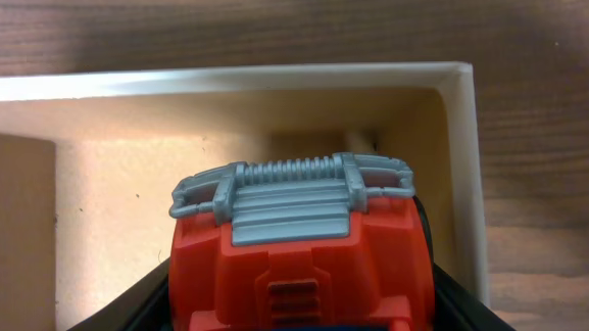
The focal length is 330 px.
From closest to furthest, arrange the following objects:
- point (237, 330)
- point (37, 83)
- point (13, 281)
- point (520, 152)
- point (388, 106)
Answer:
point (237, 330) → point (37, 83) → point (388, 106) → point (13, 281) → point (520, 152)

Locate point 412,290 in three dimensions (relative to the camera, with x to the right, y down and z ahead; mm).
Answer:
(24, 25, 66)

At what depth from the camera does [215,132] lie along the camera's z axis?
0.577ft

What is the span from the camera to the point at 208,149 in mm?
184

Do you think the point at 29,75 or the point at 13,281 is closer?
the point at 13,281

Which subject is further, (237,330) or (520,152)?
(520,152)

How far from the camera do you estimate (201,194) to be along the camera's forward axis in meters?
0.08

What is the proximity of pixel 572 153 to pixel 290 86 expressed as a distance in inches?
7.09

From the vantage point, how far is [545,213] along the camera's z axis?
178 millimetres

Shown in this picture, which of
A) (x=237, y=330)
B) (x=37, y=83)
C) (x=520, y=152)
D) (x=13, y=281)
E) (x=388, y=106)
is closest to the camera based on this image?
(x=237, y=330)

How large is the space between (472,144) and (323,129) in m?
0.10

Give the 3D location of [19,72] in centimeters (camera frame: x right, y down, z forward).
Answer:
(-15.8, -5.4, 19.1)

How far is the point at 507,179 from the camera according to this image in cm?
18.0

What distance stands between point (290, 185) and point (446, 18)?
168mm

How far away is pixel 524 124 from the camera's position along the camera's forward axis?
0.594ft

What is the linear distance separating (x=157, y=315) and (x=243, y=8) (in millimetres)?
170

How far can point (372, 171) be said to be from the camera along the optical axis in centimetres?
7.6

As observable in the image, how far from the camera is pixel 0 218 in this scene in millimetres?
151

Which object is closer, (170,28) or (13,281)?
(13,281)

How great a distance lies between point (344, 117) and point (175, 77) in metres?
0.07

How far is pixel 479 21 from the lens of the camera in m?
0.18

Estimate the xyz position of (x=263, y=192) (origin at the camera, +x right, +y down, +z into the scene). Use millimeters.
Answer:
(-7, 6, 73)

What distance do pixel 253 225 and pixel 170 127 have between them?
104mm
